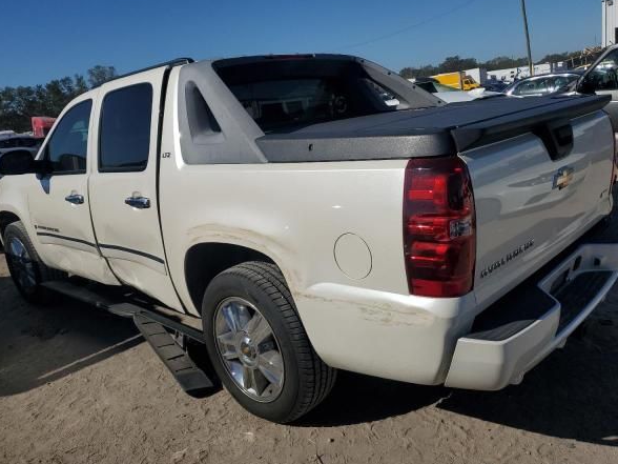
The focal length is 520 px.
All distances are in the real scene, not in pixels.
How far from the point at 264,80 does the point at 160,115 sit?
0.73 metres

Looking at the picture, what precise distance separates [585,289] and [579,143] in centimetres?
74

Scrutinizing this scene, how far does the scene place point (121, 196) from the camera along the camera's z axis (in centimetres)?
331

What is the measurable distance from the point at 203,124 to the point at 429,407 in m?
1.98

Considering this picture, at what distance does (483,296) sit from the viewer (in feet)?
6.70

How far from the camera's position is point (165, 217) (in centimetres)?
297

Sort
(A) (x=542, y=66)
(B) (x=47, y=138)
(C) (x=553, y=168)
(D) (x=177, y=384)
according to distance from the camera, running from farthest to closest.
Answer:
(A) (x=542, y=66) → (B) (x=47, y=138) → (D) (x=177, y=384) → (C) (x=553, y=168)

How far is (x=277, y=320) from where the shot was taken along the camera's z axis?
2429 mm

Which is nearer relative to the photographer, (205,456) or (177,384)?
(205,456)

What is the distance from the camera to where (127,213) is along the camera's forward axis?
3.28 metres

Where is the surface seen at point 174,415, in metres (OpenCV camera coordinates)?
(-0.78, 1.07, 3.04)

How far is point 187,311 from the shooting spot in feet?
10.6

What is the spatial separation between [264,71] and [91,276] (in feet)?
6.86

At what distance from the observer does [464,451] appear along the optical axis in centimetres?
244

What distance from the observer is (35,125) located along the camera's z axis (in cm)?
3066

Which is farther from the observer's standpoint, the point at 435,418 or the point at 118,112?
the point at 118,112

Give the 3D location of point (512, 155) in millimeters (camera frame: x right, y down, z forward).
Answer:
(830, -313, 2117)

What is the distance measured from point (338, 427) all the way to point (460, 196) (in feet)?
4.87

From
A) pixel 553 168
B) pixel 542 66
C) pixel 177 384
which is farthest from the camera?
pixel 542 66

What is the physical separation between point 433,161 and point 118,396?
2.56 meters

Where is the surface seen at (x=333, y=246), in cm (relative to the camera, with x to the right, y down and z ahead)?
(10, 6, 212)

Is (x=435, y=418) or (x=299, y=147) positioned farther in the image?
(x=435, y=418)

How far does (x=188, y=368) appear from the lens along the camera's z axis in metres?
3.12
